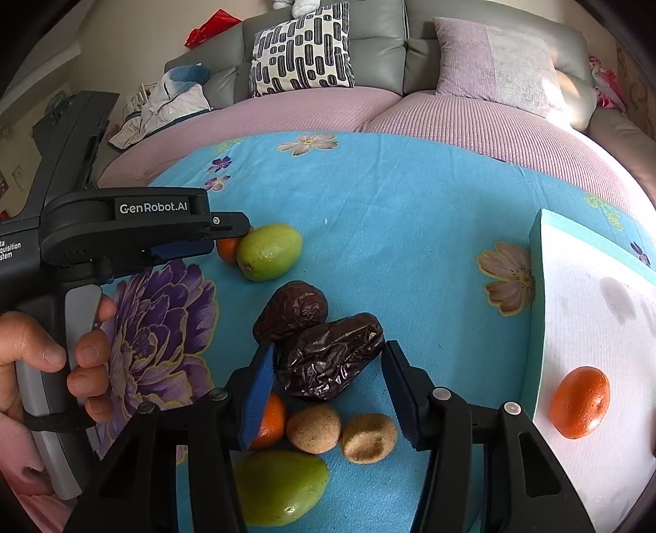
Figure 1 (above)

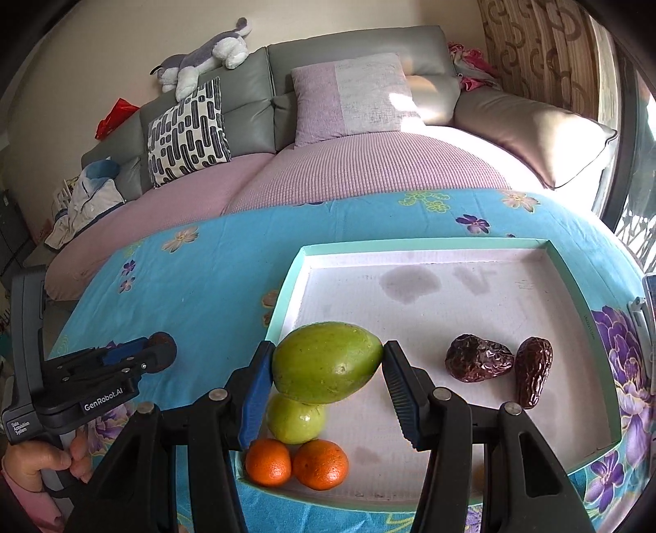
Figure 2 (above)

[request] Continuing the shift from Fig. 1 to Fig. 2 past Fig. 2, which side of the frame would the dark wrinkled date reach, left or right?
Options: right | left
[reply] right
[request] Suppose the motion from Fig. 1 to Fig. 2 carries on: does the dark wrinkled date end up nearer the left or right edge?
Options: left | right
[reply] right
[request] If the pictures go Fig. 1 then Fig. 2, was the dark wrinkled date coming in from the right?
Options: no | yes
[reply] no
